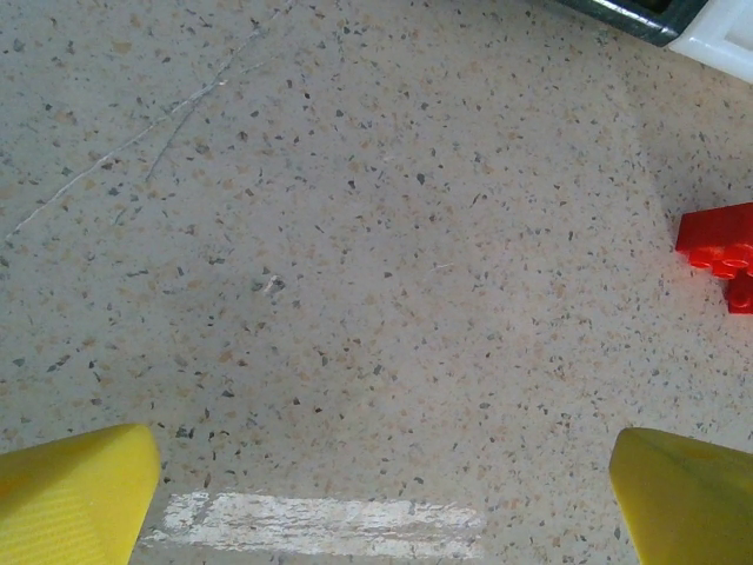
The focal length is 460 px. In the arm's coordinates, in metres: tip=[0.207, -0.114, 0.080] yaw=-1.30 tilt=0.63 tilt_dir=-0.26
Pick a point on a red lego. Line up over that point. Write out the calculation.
Red lego: at (720, 241)
Spot straight below the gripper: (312, 391)
Error right in the picture ≈ 0.173 m
Error up in the picture ≈ 0.058 m
Picture right, in the arm's axes = (cos(yaw), sin(yaw)) = (cos(-1.30), sin(-1.30)) = (0.267, -0.964)
Picture up, in the arm's axes = (-sin(yaw), cos(yaw)) = (0.964, 0.267)
Move = error right × picture right + error up × picture up = 0.173 × (0.267, -0.964) + 0.058 × (0.964, 0.267) = (0.102, -0.151) m
Target = tip + move = (0.207, -0.114) + (0.102, -0.151) = (0.309, -0.265) m
Distance to move = √(0.102² + (-0.151)²) = 0.182 m
Lined up before moving (within 0.02 m)? 0.182 ≥ 0.02, so no
